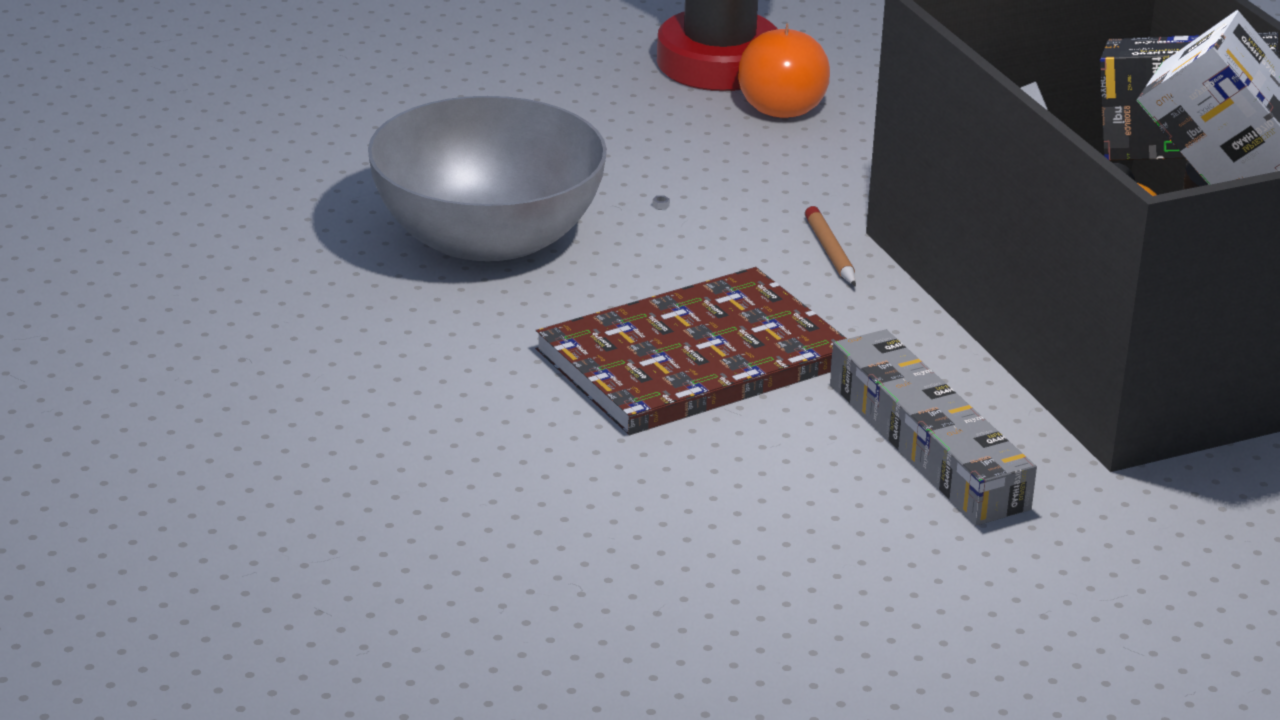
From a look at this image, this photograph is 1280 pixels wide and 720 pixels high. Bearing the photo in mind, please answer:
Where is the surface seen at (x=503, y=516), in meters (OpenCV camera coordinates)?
(-0.095, 0.109, 1.906)

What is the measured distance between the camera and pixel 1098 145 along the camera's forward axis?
231.1 cm

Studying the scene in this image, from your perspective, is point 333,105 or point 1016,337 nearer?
point 1016,337

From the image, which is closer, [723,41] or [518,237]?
[518,237]

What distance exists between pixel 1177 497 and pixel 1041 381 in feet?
0.490

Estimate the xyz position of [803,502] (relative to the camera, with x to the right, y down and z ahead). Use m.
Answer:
(0.116, 0.101, 1.931)

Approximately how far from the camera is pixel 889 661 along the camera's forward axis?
177.9 centimetres

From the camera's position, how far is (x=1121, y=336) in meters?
1.924

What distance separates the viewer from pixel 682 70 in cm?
248.4

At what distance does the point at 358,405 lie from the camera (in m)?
2.022

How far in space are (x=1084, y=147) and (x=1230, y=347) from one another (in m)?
0.182

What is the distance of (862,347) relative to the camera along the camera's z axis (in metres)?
2.038

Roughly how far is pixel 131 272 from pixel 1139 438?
80.4cm

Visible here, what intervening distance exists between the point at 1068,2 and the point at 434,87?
23.40 inches

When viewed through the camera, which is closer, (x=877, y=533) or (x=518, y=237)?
(x=877, y=533)

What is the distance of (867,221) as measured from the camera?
7.417 feet

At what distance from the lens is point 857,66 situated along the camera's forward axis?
2.539 meters
